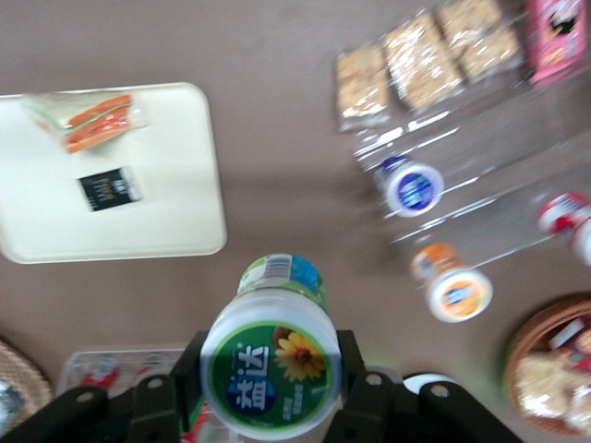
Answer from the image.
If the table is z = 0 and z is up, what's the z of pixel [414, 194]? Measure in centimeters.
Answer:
about 17.0cm
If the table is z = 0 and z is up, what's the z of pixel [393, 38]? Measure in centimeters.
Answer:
about 2.2cm
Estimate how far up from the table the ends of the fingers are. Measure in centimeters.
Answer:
about 41.2cm
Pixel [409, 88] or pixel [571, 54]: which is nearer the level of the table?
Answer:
pixel [409, 88]
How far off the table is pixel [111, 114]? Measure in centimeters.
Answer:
about 3.7cm
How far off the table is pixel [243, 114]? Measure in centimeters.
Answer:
about 0.0cm
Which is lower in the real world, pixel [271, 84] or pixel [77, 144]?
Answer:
pixel [271, 84]
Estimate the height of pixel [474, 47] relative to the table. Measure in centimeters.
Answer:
about 4.3cm
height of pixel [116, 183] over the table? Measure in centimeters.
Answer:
about 3.0cm
